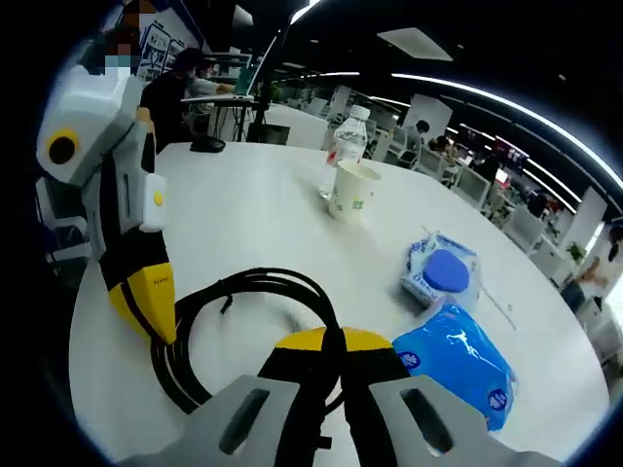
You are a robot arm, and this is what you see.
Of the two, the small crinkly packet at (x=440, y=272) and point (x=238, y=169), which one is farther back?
Point (x=238, y=169)

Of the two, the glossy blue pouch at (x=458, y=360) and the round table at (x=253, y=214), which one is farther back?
The round table

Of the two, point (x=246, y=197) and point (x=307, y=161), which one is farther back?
Point (x=307, y=161)

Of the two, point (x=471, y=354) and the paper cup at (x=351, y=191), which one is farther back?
The paper cup at (x=351, y=191)

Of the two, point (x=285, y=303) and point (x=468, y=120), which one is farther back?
Point (x=468, y=120)

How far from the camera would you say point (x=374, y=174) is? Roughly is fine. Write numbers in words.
Three hundred twenty millimetres

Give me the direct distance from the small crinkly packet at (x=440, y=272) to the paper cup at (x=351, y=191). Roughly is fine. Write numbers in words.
One hundred seventy-seven millimetres

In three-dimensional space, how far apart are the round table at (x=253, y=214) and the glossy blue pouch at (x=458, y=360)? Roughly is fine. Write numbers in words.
Two hundred ninety-four millimetres

